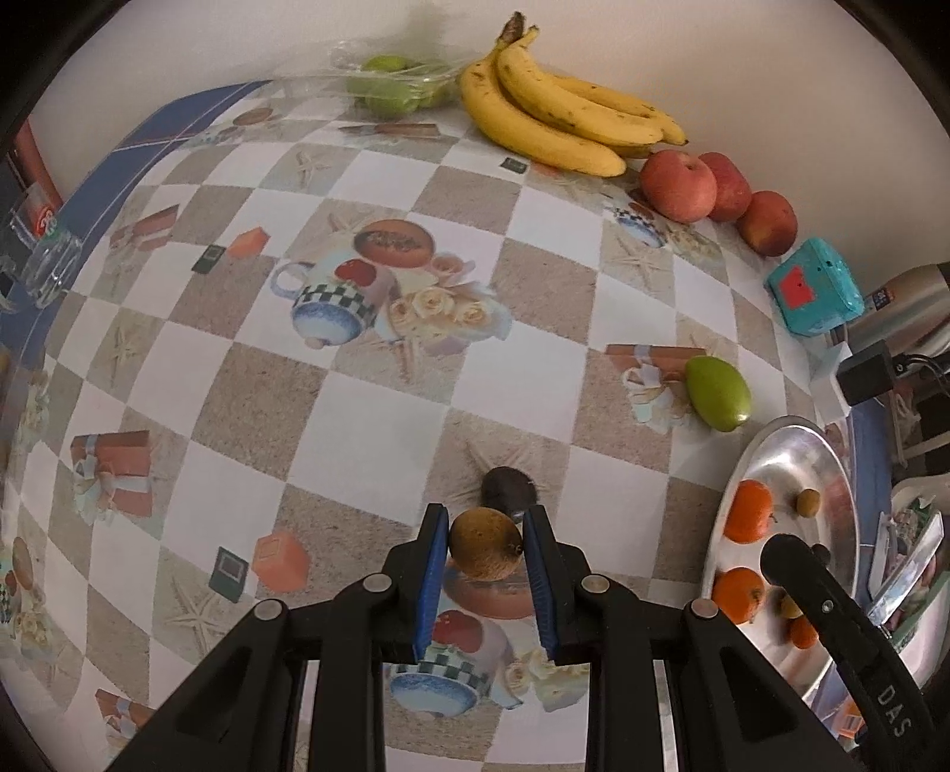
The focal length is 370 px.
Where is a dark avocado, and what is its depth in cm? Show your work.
Location: (507, 490)
Endpoints: (481, 479), (536, 503)
Apparent size = sqrt((536 - 481)^2 + (503 - 479)^2) = 60 px
True size ≈ 2.7 cm
Distance from the camera = focal length * true size / apparent size = 370 * 2.7 / 60 = 16.7 cm
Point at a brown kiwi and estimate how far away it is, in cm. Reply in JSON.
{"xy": [483, 543], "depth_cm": 11.4}
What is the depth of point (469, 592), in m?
0.157
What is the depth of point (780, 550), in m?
0.109
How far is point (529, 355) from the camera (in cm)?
19.7
